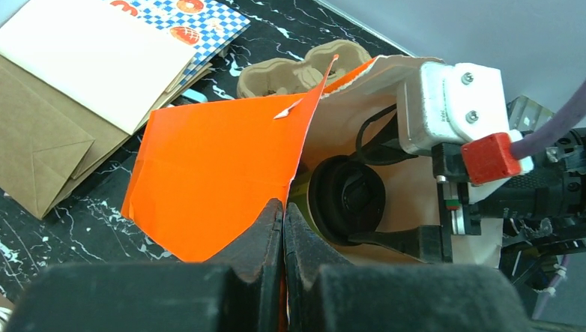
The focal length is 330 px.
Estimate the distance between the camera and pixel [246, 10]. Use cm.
60.2 cm.
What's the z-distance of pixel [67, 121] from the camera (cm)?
38.0 cm.
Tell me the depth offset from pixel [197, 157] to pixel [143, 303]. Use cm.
-17.3 cm.
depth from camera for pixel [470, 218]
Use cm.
19.2 cm.
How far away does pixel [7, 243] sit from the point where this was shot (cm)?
38.1 cm.
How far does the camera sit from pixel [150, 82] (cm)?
43.7 cm.
